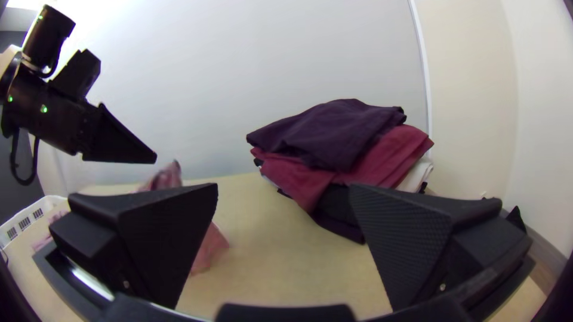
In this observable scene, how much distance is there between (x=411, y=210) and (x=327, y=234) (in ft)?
0.824

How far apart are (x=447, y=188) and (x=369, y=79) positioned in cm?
49.9

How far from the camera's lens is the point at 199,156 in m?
0.626

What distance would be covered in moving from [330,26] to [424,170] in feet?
1.664

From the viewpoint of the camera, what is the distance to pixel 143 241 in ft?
0.150

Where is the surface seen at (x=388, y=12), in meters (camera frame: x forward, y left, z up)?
(0.555, -0.353, 0.433)

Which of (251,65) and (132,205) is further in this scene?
(251,65)

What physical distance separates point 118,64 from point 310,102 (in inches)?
28.93

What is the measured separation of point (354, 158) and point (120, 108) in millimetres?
797

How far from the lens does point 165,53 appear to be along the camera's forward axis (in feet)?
1.818

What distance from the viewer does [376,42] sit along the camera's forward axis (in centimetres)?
57.8

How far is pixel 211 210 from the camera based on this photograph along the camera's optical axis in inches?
3.63

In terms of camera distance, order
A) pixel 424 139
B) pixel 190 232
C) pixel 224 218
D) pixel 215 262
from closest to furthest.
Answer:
pixel 190 232 < pixel 215 262 < pixel 424 139 < pixel 224 218

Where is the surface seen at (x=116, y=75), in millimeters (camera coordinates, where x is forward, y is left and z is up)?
(553, 653, 235)

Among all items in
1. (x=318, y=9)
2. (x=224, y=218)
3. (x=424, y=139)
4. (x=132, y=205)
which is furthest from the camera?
(x=318, y=9)

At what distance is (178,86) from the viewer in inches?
22.83

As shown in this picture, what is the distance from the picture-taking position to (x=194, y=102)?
593 mm

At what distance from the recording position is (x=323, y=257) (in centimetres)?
22.9

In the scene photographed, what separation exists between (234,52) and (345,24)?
35.7 cm

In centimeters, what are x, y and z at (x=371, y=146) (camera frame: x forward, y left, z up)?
(26.0, -11.4, -1.4)

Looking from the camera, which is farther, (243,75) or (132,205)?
(243,75)

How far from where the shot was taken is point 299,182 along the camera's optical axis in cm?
32.1
